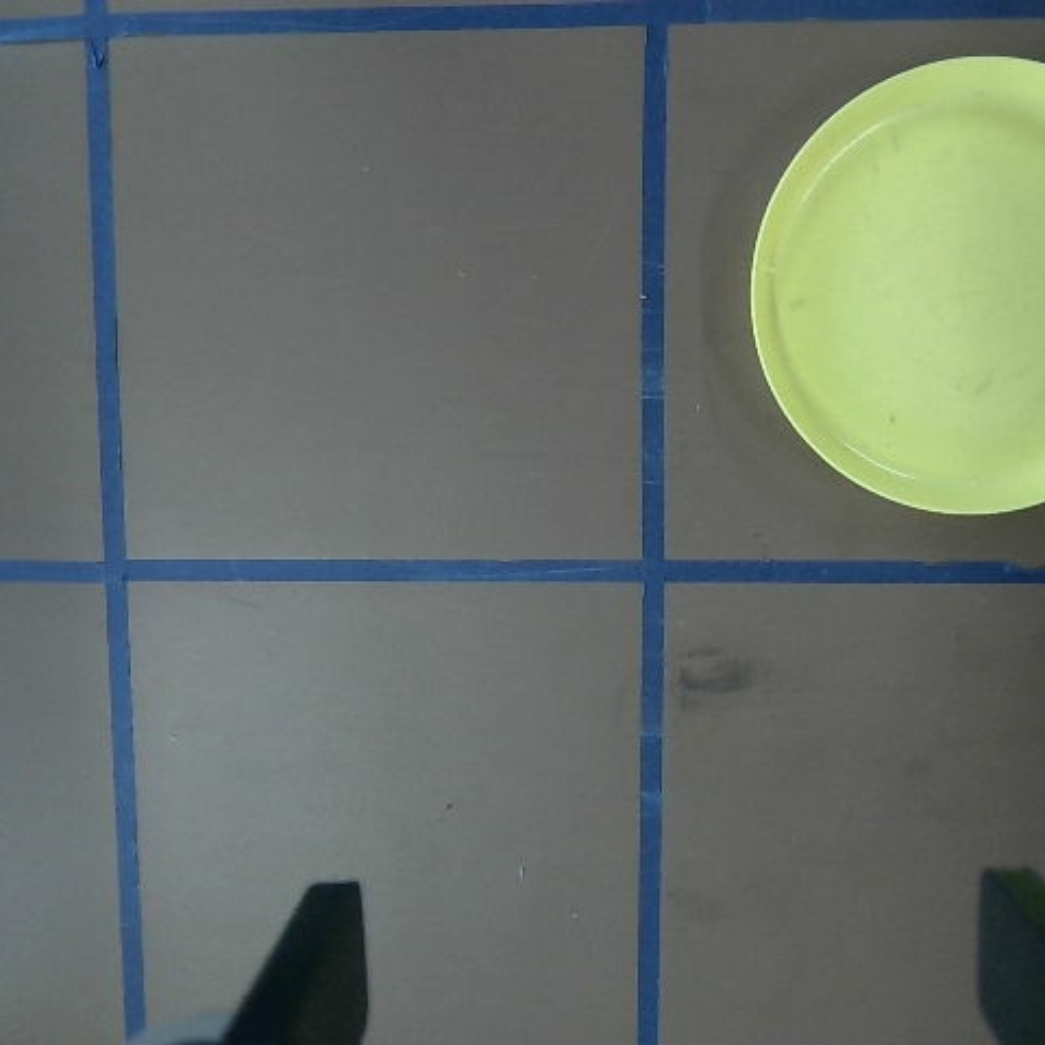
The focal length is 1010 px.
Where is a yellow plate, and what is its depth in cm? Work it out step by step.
Position in the image: (982, 271)
Edges: (978, 57), (978, 512)
Span in pixels = 512 - 57 = 455 px
Physical span ≈ 18.6 cm
Depth = focal length × physical span / span in pixels = 1010 × 18.6 / 455 = 41.3 cm
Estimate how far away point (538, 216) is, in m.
0.436
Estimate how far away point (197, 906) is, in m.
0.477
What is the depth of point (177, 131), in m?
0.438
